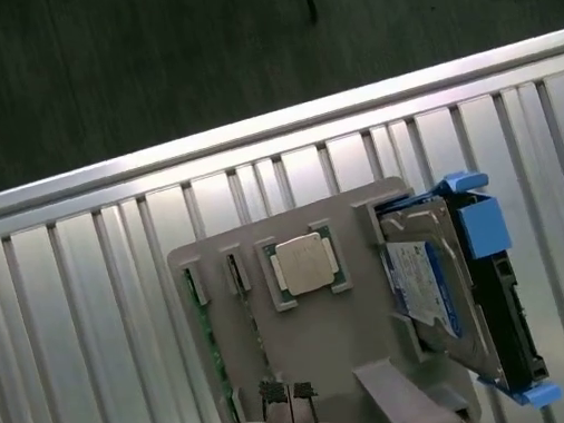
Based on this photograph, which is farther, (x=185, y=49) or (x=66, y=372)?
(x=185, y=49)

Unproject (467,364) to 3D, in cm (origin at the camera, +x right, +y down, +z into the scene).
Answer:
(10.8, 8.9, 25.4)

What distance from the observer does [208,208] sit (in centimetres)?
36.9

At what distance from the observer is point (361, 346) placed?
36.0cm

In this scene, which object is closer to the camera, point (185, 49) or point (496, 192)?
point (496, 192)

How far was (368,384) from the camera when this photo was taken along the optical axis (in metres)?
0.325

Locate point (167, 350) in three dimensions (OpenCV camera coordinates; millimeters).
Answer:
(-96, 116, 359)

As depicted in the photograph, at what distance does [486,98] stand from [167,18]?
1097 millimetres

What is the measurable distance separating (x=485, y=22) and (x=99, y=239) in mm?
1350

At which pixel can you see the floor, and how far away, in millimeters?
(132, 60), 1235 millimeters

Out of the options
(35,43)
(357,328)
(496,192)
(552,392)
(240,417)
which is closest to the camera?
(552,392)

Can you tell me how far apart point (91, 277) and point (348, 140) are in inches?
9.70

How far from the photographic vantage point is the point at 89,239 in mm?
363

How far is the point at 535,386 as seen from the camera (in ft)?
0.696

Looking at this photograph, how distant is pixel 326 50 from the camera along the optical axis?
128.0 cm

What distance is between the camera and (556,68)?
1.299ft

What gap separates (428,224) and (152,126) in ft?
3.596

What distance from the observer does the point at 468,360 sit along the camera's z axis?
250mm
